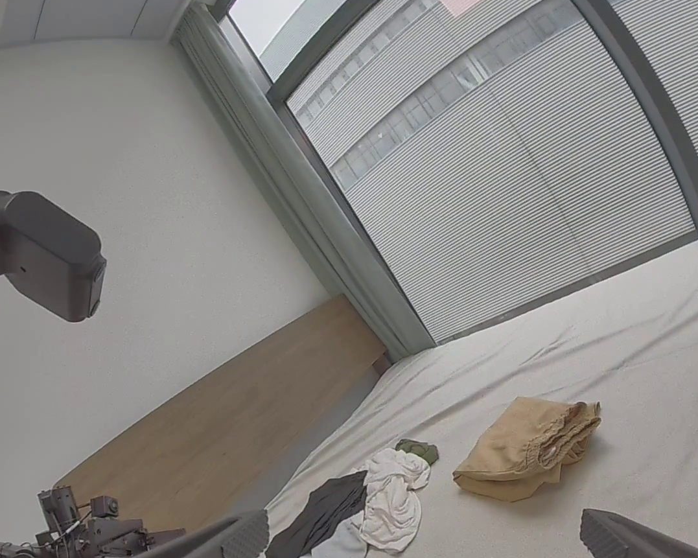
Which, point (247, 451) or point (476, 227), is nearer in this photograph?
point (247, 451)

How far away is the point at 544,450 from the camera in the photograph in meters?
0.401

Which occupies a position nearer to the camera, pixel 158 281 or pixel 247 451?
pixel 247 451

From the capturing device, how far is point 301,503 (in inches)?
34.12

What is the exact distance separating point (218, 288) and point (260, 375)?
0.424 meters

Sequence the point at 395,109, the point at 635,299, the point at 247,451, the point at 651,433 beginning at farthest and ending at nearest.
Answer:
the point at 395,109 → the point at 247,451 → the point at 635,299 → the point at 651,433

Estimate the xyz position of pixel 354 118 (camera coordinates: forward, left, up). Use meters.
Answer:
(1.648, -0.007, 0.794)

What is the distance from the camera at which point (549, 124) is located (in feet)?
3.778

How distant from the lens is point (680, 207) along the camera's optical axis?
2.984 ft

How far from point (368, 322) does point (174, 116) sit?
1.529 m

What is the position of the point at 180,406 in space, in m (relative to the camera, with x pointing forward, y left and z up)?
(1.044, 0.581, -0.398)

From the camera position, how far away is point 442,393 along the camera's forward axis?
101.1 cm

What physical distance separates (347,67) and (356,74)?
69mm

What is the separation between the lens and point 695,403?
0.320 meters

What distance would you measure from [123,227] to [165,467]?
36.60 inches

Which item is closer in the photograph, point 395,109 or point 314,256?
point 395,109

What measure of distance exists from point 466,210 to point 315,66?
3.611 feet

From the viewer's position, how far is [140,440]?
2.999ft

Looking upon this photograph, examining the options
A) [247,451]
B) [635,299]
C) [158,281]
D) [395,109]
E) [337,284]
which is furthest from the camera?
[337,284]

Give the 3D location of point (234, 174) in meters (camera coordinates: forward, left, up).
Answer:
(1.814, 0.619, 0.563)

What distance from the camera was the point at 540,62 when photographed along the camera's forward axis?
43.56 inches

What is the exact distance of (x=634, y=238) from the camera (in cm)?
103.9

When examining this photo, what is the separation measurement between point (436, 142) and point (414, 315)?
32.10 inches
